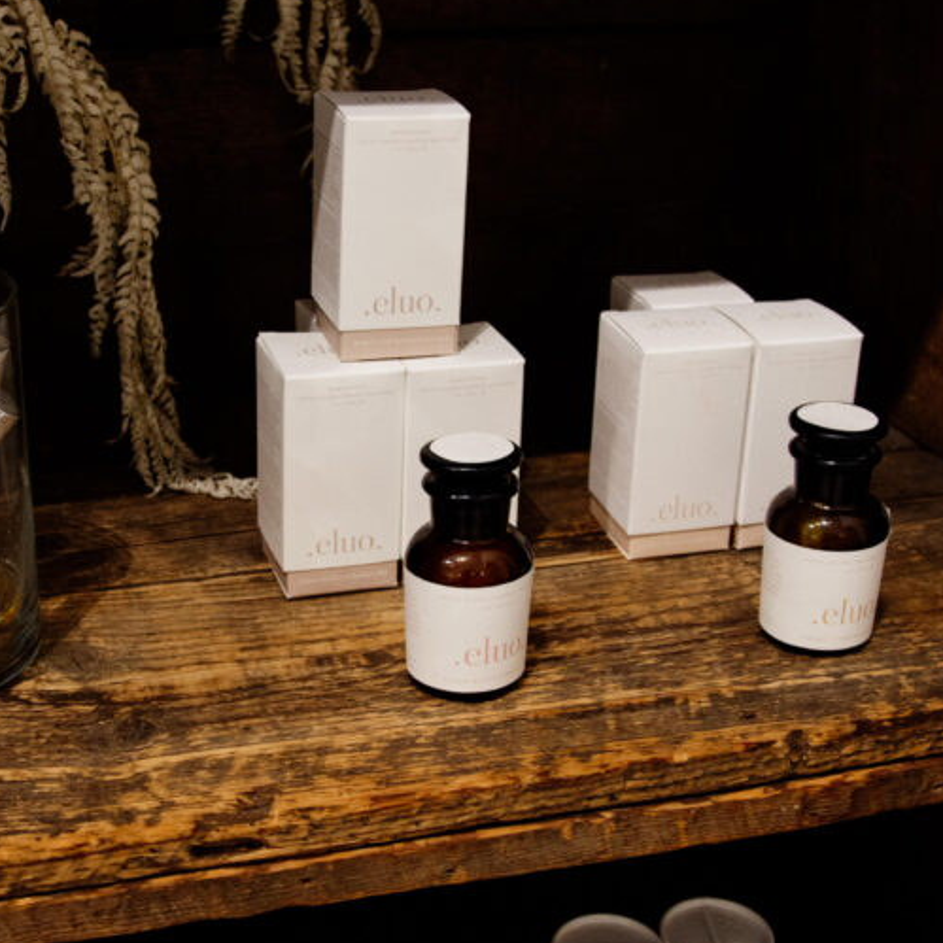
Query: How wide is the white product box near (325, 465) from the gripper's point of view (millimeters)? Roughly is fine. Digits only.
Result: 57
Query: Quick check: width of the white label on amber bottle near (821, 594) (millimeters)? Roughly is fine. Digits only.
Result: 45
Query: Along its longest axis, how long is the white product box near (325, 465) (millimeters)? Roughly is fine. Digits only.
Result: 106
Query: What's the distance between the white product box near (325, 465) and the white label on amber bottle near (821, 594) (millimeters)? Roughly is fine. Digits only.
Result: 204
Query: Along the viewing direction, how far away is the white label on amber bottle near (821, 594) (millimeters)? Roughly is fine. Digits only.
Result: 1017
